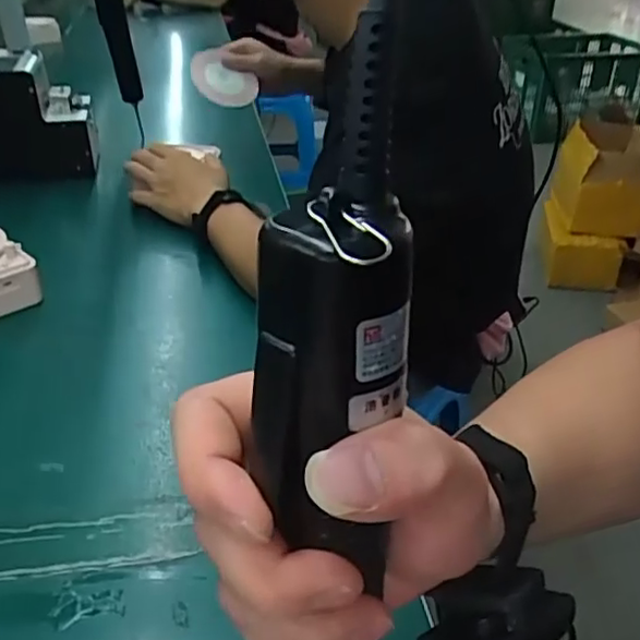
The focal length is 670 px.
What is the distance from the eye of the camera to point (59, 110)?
37.17 inches

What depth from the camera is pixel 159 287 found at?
0.715m

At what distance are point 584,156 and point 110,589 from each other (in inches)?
77.55

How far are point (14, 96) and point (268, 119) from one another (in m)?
1.998

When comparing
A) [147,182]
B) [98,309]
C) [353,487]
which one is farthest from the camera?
[147,182]

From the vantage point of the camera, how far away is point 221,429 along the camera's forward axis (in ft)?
0.603

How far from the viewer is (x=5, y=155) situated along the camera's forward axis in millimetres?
937

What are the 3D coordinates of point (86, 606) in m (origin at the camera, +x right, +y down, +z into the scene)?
(-0.141, 0.173, 0.397)

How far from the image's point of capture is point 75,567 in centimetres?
42.0

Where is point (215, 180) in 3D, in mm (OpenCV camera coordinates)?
(-127, -168, 829)

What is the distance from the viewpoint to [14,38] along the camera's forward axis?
1353mm

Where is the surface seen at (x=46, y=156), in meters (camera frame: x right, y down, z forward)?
(-0.378, -0.224, 0.948)

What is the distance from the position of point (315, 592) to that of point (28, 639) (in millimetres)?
280

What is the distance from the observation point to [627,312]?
6.433ft

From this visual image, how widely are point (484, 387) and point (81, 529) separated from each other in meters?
0.726

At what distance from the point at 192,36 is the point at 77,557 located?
2.332 m

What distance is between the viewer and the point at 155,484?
48.5 cm

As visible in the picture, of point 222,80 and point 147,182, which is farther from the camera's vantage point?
point 222,80

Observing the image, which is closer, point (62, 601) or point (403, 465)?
point (403, 465)

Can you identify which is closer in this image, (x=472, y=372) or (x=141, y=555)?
(x=141, y=555)

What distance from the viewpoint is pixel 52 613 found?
39.3 centimetres

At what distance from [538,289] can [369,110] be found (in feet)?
7.234

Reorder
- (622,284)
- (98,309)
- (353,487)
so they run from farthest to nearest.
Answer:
(622,284) → (98,309) → (353,487)
